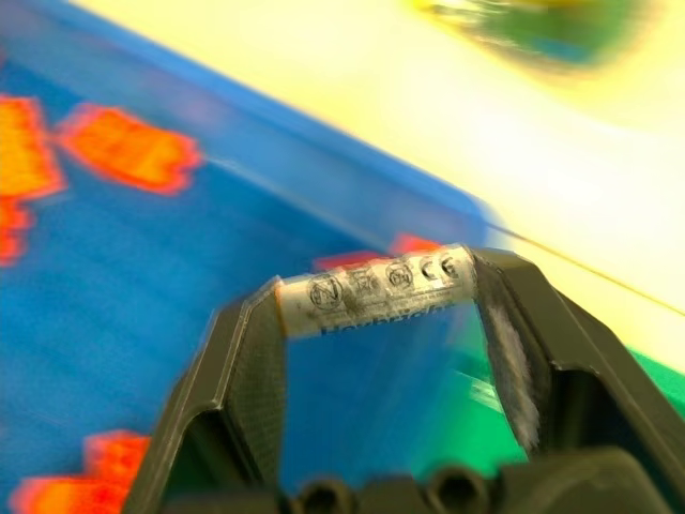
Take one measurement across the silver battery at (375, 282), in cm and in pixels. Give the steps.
Physical size ≈ 1.4 cm
Edge pixels: (371, 261), (382, 320)
Size in the image = √((382 - 371)² + (320 - 261)²) = 60 px
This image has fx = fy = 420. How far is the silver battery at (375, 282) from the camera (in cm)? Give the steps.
Distance from the camera = focal length × physical size / size in the image = 420 × 1.4 / 60 = 9.8 cm
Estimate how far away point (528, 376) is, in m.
0.067
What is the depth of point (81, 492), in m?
0.160
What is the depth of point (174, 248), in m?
0.205
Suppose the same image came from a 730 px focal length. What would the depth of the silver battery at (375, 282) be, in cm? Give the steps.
Distance from the camera = focal length × physical size / size in the image = 730 × 1.4 / 60 = 17.0 cm
